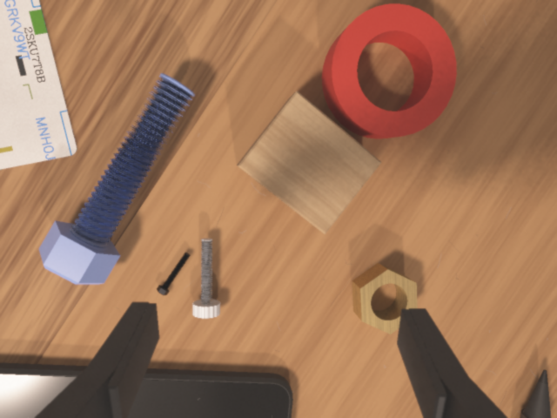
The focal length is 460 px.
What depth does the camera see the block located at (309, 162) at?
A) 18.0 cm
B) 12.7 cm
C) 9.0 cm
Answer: A)
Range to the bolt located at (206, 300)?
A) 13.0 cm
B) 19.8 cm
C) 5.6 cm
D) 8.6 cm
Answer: B)
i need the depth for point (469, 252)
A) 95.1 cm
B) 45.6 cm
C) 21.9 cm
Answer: C)
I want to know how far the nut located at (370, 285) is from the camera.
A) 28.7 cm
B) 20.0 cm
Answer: B)
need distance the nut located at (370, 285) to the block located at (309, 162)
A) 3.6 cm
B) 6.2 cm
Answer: B)
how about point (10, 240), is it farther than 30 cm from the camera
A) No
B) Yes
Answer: A)
